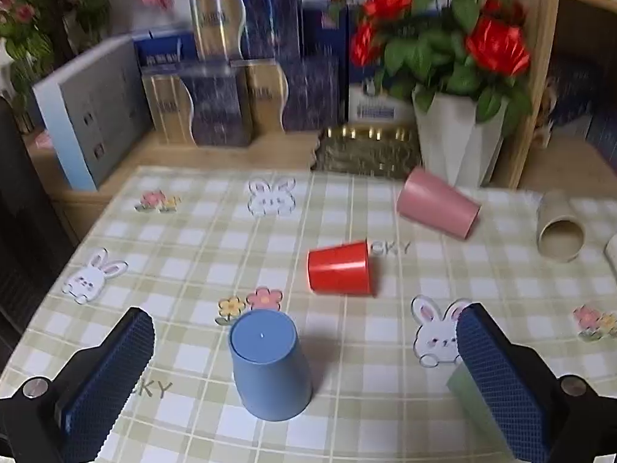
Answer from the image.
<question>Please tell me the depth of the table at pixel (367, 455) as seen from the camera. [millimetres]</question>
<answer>278 mm, roughly.</answer>
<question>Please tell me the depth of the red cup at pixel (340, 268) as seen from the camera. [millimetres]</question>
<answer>397 mm, roughly.</answer>
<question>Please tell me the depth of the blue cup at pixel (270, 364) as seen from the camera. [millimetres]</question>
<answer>257 mm, roughly.</answer>
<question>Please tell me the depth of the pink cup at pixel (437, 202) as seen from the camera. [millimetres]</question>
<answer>477 mm, roughly.</answer>
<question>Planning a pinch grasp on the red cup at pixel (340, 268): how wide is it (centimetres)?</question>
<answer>Approximately 7.3 cm.</answer>
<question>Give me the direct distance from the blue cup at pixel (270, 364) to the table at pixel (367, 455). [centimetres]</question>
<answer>That's roughly 13.7 cm.</answer>
